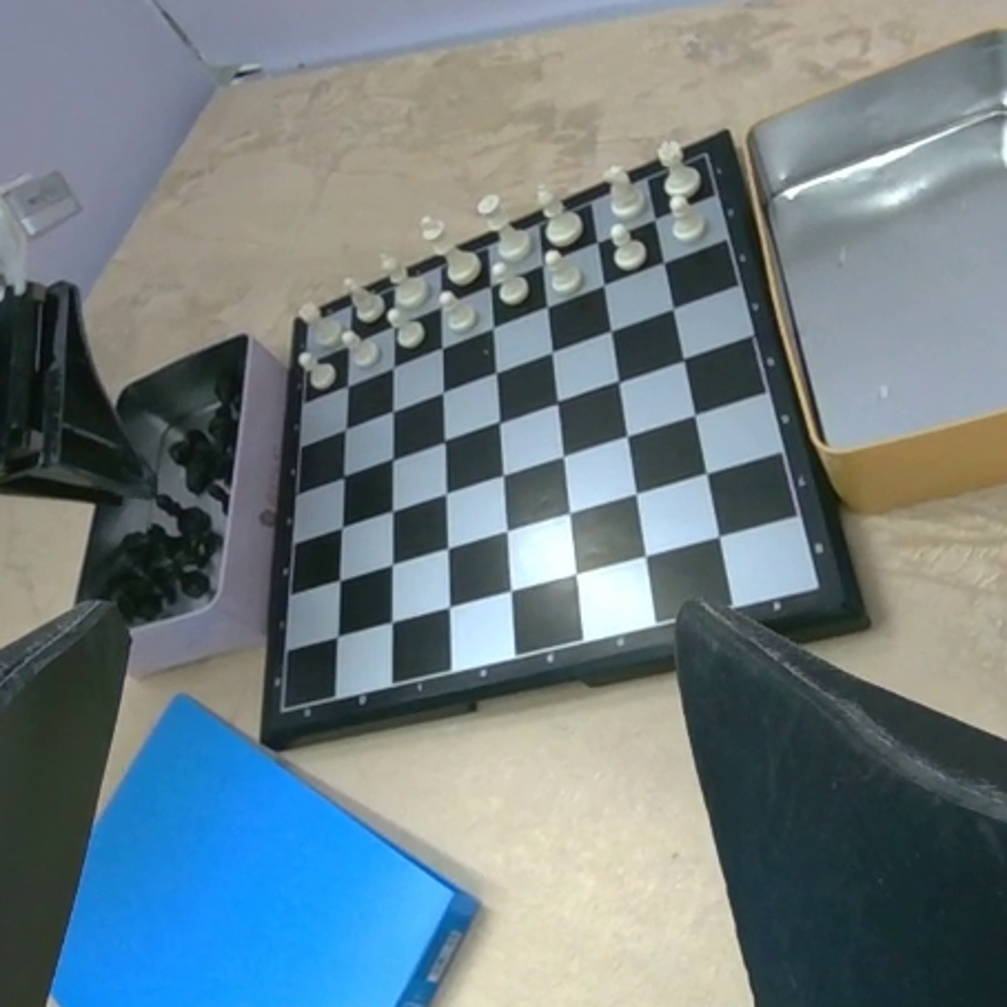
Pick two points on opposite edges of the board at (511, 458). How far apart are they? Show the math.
Actual size: about 27.2 cm
Edge pixels: (278, 524), (788, 381)
Size in the image = sqrt((788 - 278)^2 + (524 - 381)^2) = 530 px
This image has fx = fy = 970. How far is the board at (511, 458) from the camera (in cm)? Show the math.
Depth = focal length * actual size / size in the image = 970 * 27.2 / 530 = 49.8 cm
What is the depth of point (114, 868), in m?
0.499
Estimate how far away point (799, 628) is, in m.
0.366
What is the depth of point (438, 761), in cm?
43.5
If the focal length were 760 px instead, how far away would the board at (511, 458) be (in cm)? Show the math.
Depth = focal length * actual size / size in the image = 760 * 27.2 / 530 = 39.0 cm
